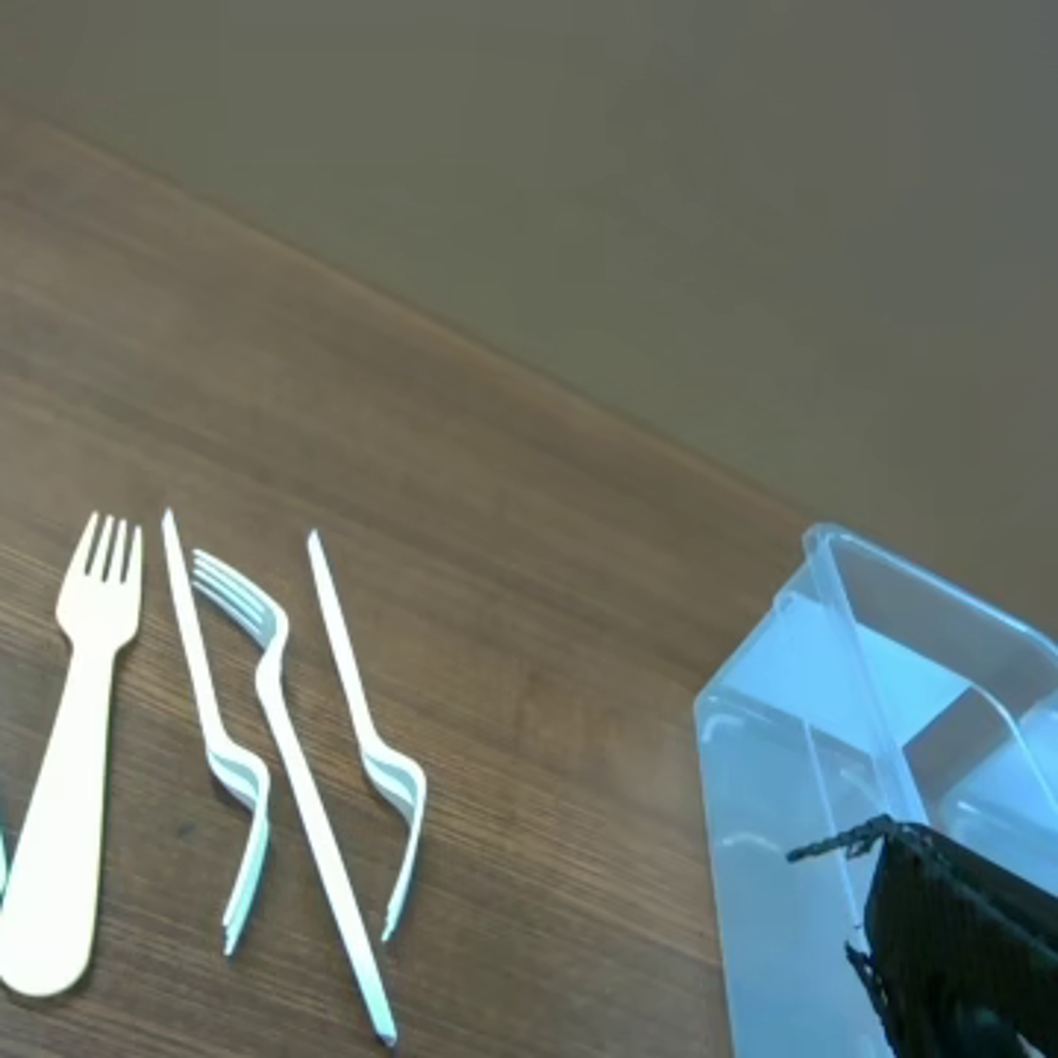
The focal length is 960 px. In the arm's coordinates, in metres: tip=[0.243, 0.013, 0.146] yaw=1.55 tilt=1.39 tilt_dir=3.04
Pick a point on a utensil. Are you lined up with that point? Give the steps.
Utensil: pixel (48, 915)
Going straight down, the gripper lands: below the image
Offset right in the image ≈ -0.025 m
Offset up in the image ≈ 0.073 m
Image right, in the arm's axes = (cos(yaw), sin(yaw)) = (cos(1.55), sin(1.55)) = (0.021, 1.000)
Image up, in the arm's axes = (-sin(yaw), cos(yaw)) = (-1.000, 0.021)
Move = offset right * image right + offset up * image up = -0.025 * (0.021, 1.000) + 0.073 * (-1.000, 0.021) = (-0.074, -0.023) m
Target = tip + move = (0.243, 0.013) + (-0.074, -0.023) = (0.169, -0.010) m
Length of the move = sqrt((-0.074)^2 + (-0.023)^2) = 0.077 m
Lined up (within 0.02 m)? 0.077 >= 0.02, so no
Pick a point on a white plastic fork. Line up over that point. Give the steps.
White plastic fork: pixel (236, 765)
Going straight down, the gripper lands: below the image
Offset right in the image ≈ 0.013 m
Offset up in the image ≈ 0.130 m
Image right, in the arm's axes = (cos(yaw), sin(yaw)) = (cos(1.55), sin(1.55)) = (0.021, 1.000)
Image up, in the arm's axes = (-sin(yaw), cos(yaw)) = (-1.000, 0.021)
Move = offset right * image right + offset up * image up = 0.013 * (0.021, 1.000) + 0.130 * (-1.000, 0.021) = (-0.130, 0.016) m
Target = tip + move = (0.243, 0.013) + (-0.130, 0.016) = (0.113, 0.029) m
Length of the move = sqrt((-0.130)^2 + 0.016^2) = 0.131 m
Lined up to begin with (within 0.02 m)? 0.131 >= 0.02, so no
